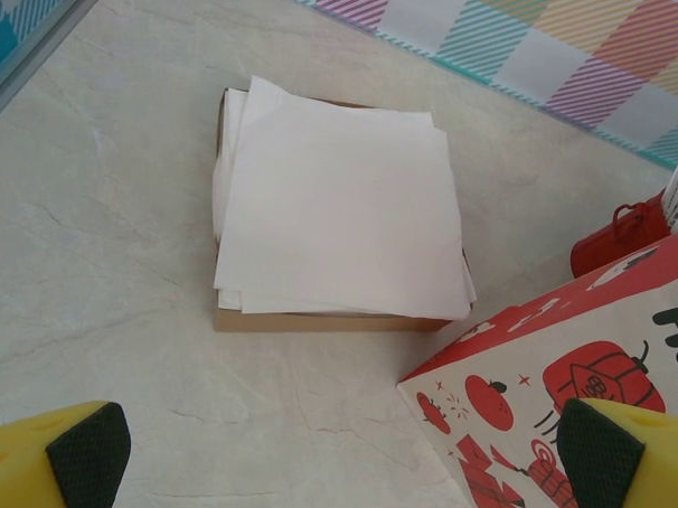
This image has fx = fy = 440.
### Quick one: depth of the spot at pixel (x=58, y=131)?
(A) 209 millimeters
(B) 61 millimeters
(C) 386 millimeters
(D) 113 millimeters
C

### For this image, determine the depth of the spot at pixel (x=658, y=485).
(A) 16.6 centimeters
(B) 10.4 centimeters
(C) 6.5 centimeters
C

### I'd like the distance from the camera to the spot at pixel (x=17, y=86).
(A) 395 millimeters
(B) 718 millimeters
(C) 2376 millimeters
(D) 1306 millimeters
A

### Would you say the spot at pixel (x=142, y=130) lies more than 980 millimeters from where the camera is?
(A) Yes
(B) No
B

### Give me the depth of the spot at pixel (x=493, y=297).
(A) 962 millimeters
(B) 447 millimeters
B

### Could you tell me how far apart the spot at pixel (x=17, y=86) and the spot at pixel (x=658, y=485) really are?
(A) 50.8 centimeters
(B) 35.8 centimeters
A

